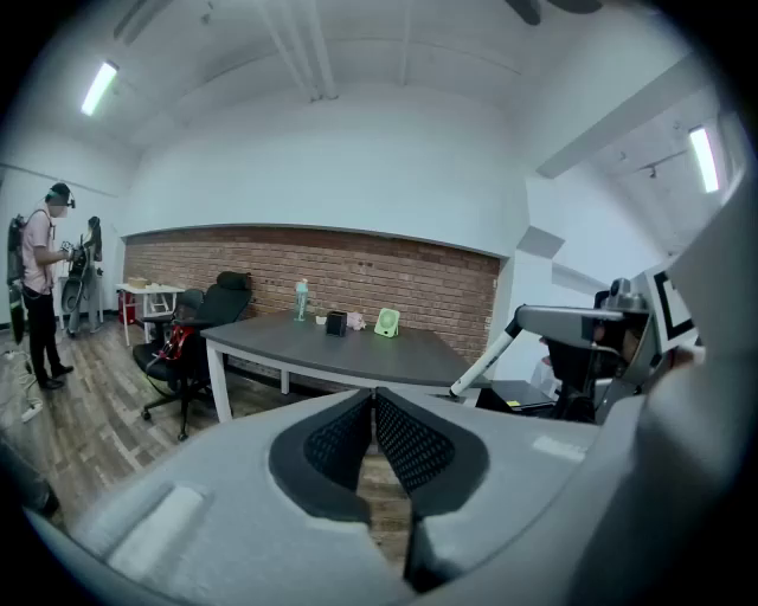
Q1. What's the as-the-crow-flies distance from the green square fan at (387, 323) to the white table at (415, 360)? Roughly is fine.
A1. 379 millimeters

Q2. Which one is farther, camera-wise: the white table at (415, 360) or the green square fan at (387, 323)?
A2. the green square fan

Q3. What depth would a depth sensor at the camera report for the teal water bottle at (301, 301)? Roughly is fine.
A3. 1121 millimeters

